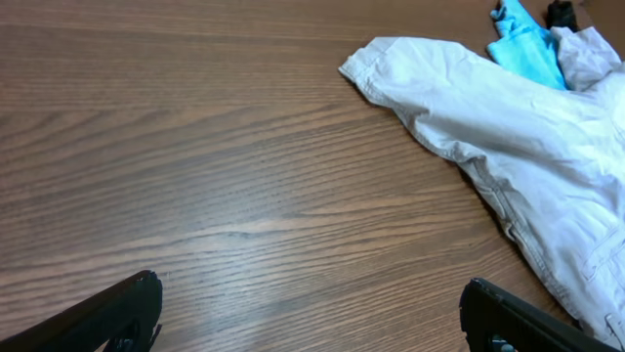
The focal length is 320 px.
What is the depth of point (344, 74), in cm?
39.5
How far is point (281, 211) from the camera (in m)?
0.301
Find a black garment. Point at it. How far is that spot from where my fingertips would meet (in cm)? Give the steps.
Where the fingertips would meet: at (310, 289), depth ≈ 9.5 cm
Black garment: at (561, 21), depth ≈ 64.7 cm
Forward = object depth - fingertip depth = 64.7 - 9.5 = 55.2 cm
Right of the fingertips ≈ 51.1 cm
Down from the fingertips ≈ -35.5 cm
Total distance = sqrt(forward^2 + right^2 + down^2) = sqrt(55.2^2 + 51.1^2 + (-35.5)^2) = 83.2 cm
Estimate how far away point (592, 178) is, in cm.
42.7
